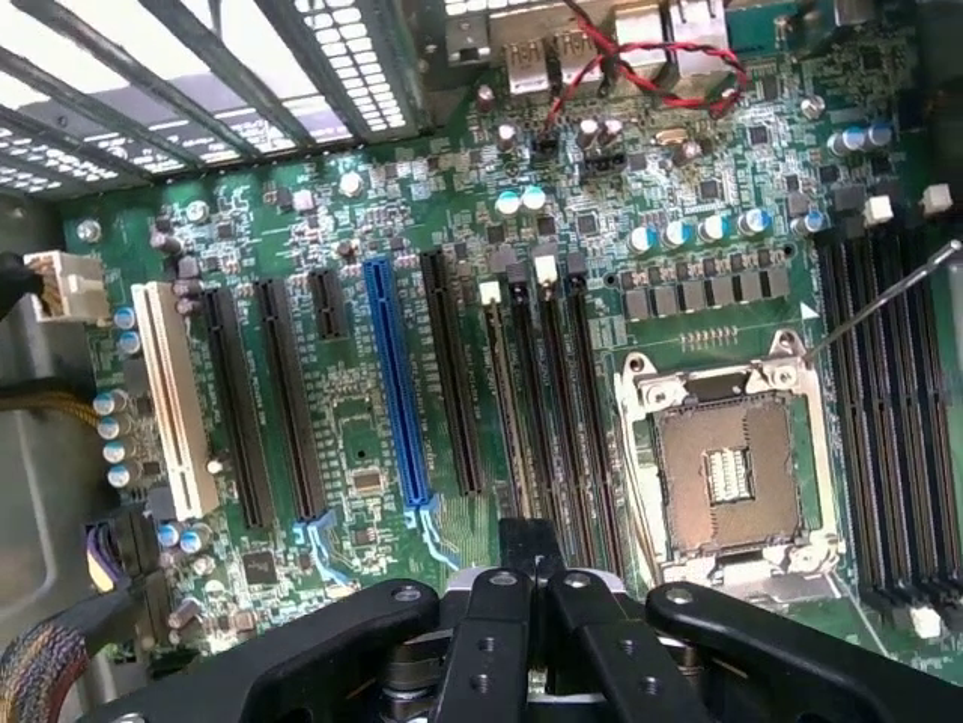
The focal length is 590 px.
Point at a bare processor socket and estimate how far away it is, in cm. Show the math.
Location: (732, 475)
Edge pixels: (633, 484), (830, 460)
Apparent size = √((830 − 633)² + (484 − 460)²) = 198 px
True size ≈ 7.5 cm
Distance from the camera = focal length × true size ÷ apparent size = 590 × 7.5 ÷ 198 = 22.3 cm
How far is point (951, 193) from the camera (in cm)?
20.8
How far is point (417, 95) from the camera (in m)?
0.185
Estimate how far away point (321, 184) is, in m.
0.219
